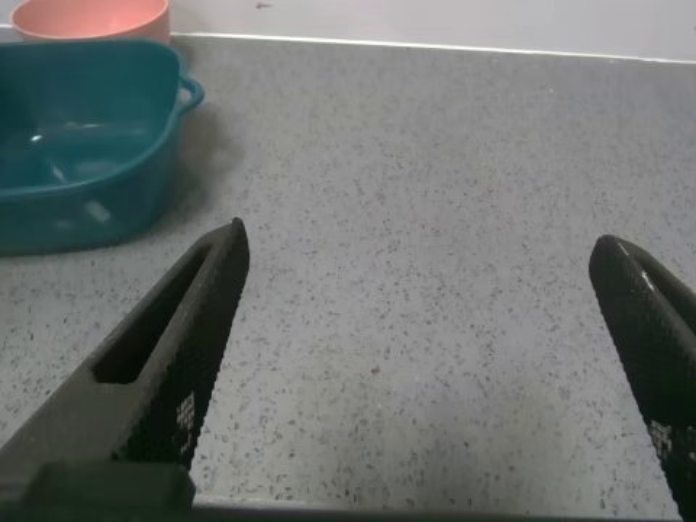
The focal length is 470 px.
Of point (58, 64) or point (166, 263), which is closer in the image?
point (166, 263)

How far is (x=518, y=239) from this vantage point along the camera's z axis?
36.1cm

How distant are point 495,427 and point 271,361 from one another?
137 mm

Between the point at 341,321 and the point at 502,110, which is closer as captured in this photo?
the point at 341,321

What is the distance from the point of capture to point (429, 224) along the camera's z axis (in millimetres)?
375

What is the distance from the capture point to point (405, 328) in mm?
307

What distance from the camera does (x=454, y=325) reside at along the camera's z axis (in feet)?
1.009

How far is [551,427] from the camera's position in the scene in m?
0.258

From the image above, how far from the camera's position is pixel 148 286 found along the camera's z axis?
337 millimetres

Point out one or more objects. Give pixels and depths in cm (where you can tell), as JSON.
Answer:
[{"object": "tub", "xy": [6, 218], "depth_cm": 31.2}, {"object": "bowl", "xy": [90, 18]}]

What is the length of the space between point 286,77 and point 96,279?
1.034 ft

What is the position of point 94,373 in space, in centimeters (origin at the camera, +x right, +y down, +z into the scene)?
(-4.1, 1.8, 7.9)

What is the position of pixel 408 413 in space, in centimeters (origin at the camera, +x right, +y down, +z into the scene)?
(3.5, 8.7, 26.6)

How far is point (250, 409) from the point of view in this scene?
0.889 feet

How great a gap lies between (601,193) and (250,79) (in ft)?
1.271

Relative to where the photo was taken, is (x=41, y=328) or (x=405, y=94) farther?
(x=405, y=94)

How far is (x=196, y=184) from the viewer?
0.413m

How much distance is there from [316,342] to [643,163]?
354 millimetres
